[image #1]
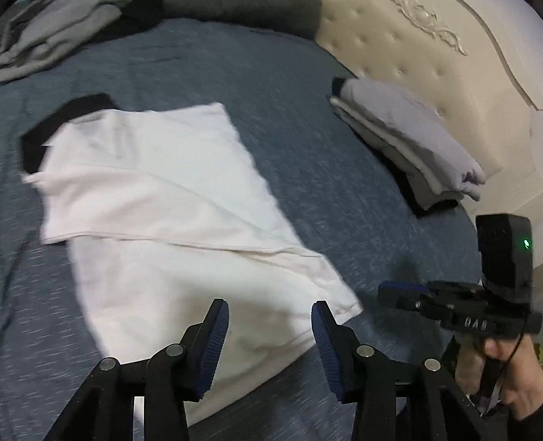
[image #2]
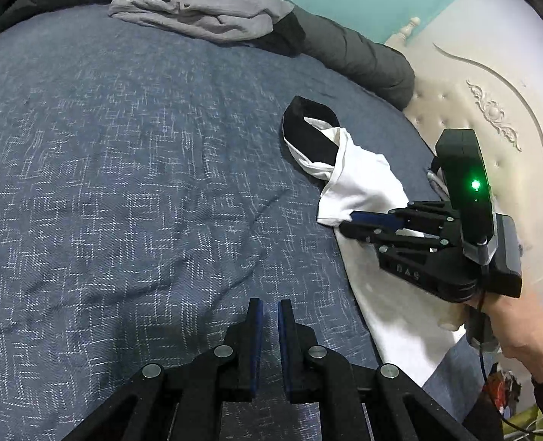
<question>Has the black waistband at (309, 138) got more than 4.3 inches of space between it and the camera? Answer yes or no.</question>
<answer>Yes.</answer>
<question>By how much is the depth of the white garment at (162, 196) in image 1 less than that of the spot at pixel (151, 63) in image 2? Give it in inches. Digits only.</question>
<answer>2.9</answer>
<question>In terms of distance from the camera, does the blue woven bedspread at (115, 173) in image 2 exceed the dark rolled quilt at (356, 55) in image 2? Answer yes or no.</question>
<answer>No.</answer>
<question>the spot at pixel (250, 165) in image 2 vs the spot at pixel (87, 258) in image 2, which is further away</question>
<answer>spot at pixel (250, 165) in image 2</answer>
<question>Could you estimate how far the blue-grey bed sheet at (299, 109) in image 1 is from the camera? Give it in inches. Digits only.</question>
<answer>15.9</answer>
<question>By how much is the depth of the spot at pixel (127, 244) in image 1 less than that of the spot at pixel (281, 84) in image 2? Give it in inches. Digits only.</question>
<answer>9.7</answer>
